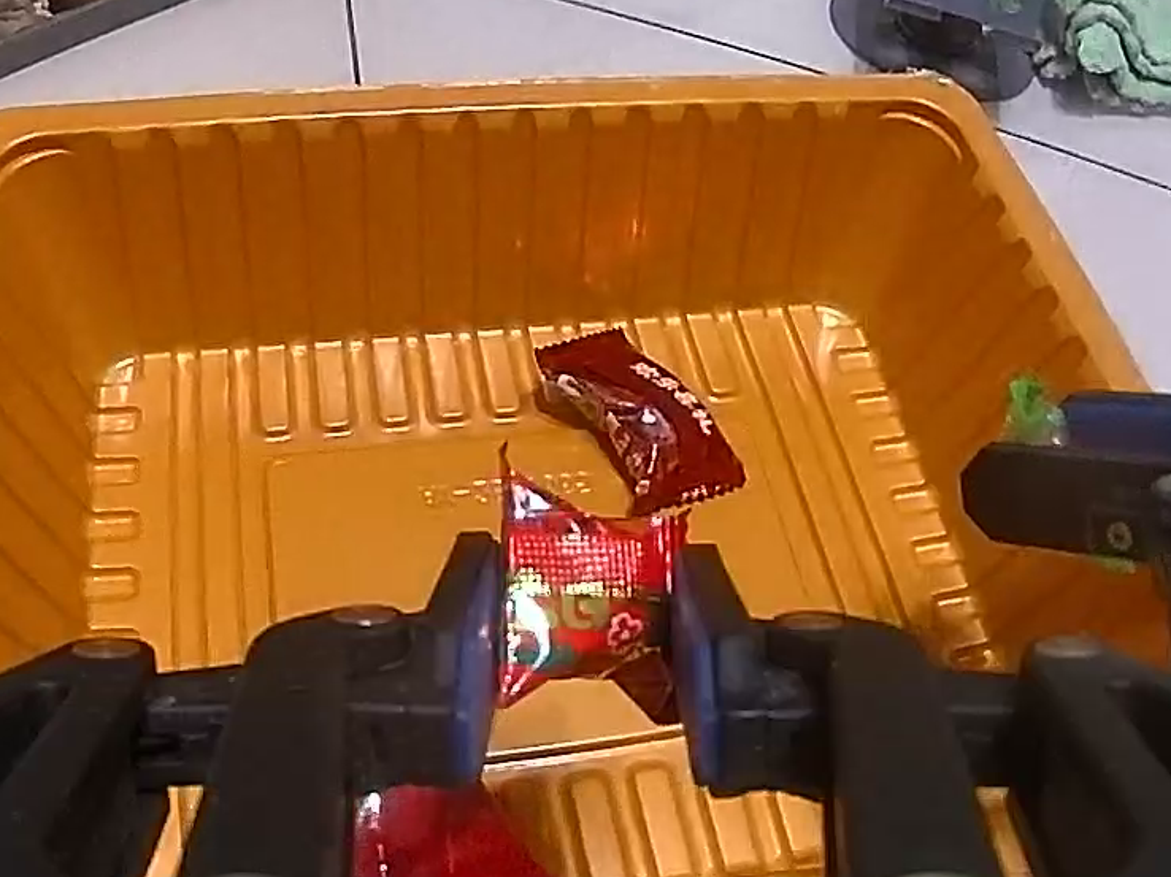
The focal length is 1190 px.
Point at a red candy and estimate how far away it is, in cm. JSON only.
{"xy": [662, 438], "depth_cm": 29.1}
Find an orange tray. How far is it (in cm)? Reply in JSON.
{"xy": [221, 352], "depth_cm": 30.8}
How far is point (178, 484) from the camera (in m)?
0.280
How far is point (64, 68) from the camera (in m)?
0.383
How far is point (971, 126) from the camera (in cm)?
31.5
